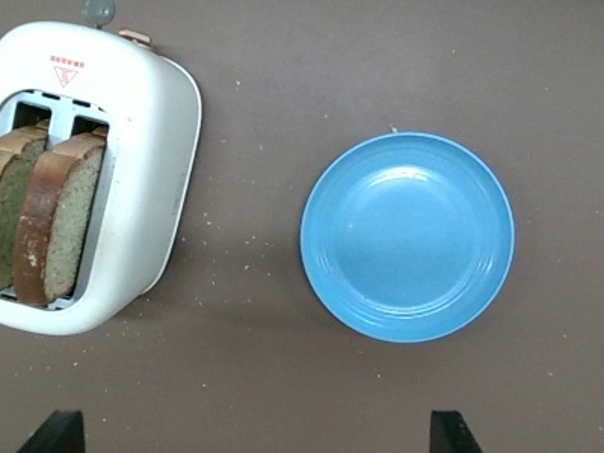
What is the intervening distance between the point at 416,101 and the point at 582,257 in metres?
0.224

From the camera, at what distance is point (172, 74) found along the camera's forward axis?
457 mm

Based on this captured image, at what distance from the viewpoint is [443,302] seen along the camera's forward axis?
56.8cm

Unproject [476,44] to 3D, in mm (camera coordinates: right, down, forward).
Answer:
(165, -173, 548)

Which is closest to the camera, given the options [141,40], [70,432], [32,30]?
[70,432]

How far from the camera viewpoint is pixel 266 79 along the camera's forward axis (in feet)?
1.810

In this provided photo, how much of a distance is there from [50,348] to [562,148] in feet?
1.774

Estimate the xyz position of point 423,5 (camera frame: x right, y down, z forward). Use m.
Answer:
(0.115, -0.209, 0.543)

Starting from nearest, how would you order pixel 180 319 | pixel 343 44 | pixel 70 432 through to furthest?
pixel 70 432 < pixel 343 44 < pixel 180 319

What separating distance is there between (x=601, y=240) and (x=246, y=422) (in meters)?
0.395

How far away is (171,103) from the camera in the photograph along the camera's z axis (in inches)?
17.10

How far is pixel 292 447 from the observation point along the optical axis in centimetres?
60.1

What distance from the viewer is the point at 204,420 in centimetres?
59.8

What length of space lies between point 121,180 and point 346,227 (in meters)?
0.233

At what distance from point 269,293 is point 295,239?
0.196 feet

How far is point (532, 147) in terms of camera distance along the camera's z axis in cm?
56.1

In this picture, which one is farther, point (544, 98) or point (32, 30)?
point (544, 98)

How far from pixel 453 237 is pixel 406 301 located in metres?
0.076

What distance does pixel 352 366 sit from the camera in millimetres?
590

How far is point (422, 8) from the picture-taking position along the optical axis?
0.543 metres

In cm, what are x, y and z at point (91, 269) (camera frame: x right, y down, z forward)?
(-14.8, 3.0, 41.2)

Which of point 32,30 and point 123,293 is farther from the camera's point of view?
point 123,293

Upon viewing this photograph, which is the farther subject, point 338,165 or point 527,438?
point 527,438
